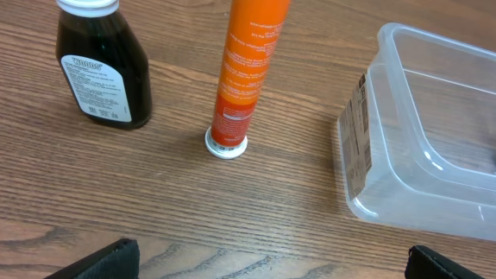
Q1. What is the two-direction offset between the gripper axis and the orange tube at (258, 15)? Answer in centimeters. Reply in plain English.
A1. To center the orange tube at (258, 15) on the tool axis, the gripper moves 0.6 cm to the left and 7.4 cm up.

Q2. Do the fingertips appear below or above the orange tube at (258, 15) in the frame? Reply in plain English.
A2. In the frame, the fingertips are below the orange tube at (258, 15).

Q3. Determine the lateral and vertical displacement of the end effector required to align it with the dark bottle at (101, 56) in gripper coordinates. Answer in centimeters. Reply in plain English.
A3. The in-plane displacement from the gripper axis to the dark bottle at (101, 56) amounts to 9.6 cm to the left and 5.4 cm up.

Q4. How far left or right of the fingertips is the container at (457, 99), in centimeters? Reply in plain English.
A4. The sideways correction needed to align the end effector with the container at (457, 99) is 17.8 cm to the right.

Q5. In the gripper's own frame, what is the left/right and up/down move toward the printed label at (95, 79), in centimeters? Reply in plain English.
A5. The sideways and vertical offset from the gripper's axis to the printed label at (95, 79) is 10.7 cm to the left and 4.0 cm up.

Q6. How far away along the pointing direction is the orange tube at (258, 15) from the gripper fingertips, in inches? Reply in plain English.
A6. The approach-axis offset between the TCP and the orange tube at (258, 15) is 2.9 in.

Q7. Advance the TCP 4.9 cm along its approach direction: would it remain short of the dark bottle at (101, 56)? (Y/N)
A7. Y.

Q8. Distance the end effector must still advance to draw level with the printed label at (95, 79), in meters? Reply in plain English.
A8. In the pointing direction, the distance still to close between the jaws and the printed label at (95, 79) is 0.102 m.

